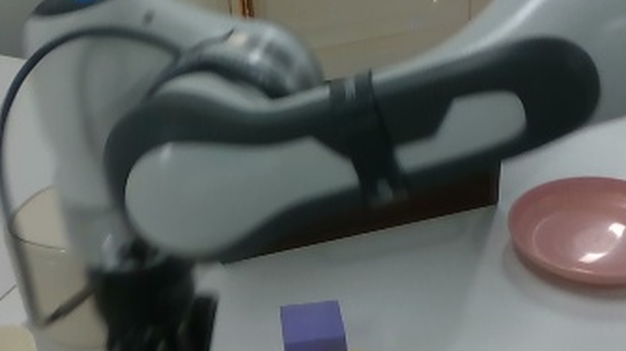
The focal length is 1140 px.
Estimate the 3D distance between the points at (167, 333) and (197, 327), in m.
0.048
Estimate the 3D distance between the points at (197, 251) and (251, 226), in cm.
3.3
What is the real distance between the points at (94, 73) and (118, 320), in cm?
18.4
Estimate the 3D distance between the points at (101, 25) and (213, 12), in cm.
7.0
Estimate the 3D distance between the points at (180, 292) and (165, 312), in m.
0.017
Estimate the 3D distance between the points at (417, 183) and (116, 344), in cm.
28.6
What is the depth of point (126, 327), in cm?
76.4
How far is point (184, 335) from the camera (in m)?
0.811
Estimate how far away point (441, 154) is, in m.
0.567
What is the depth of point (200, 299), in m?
0.849
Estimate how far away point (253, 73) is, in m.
0.631
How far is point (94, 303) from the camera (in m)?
0.776
